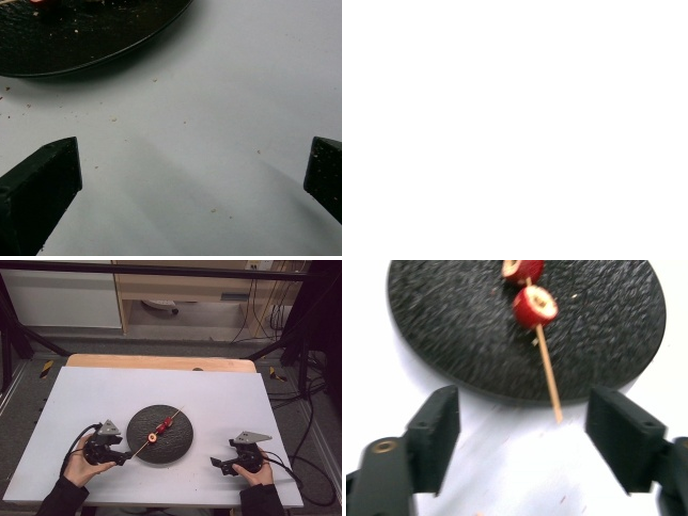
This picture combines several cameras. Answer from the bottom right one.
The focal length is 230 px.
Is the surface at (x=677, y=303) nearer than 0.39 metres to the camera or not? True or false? true
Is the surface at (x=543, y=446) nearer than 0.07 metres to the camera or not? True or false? false
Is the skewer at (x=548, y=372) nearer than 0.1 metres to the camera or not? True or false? false
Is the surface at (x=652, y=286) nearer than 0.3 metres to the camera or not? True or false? true
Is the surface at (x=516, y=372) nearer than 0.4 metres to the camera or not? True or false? true
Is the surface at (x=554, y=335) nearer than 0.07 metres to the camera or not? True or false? false
